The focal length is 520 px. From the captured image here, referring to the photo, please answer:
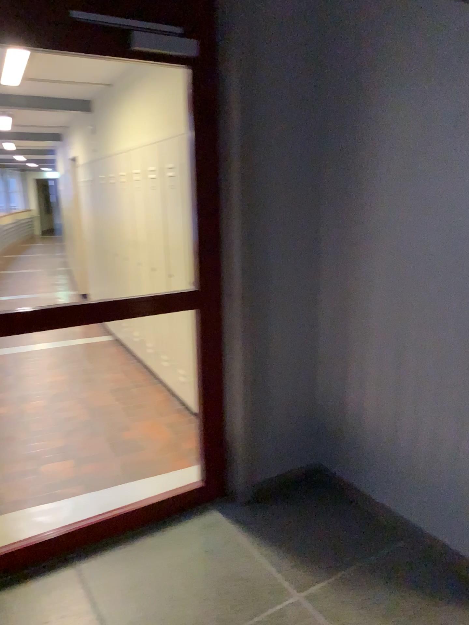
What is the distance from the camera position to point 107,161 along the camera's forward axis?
466cm

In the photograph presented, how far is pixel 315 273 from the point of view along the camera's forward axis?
2.65 m

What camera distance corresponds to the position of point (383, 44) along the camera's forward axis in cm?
209

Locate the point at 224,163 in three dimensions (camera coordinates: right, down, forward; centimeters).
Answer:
(-4, -62, 225)

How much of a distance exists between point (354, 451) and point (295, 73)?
184cm

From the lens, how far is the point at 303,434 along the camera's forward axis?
2.83 meters

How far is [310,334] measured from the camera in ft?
8.93

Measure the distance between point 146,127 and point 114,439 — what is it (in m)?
2.14

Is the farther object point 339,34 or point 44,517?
point 44,517

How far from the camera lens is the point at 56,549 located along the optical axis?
2229mm

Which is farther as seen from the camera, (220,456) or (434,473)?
(220,456)

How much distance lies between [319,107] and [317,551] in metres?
2.00

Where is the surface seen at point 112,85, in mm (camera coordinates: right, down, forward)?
(-992, -1804, 4238)

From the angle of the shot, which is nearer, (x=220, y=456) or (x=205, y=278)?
(x=205, y=278)

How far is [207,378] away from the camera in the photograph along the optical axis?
247 cm

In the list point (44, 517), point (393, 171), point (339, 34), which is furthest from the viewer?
point (44, 517)

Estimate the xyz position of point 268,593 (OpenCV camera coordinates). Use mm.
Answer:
(136, 1112, 2000)

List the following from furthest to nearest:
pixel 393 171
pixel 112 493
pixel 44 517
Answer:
pixel 112 493 > pixel 44 517 > pixel 393 171

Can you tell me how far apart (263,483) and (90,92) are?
3570 millimetres

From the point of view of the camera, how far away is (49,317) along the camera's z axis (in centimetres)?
209

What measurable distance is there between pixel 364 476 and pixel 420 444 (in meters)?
0.44

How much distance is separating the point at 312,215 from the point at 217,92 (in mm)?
747

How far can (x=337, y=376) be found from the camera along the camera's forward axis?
103 inches
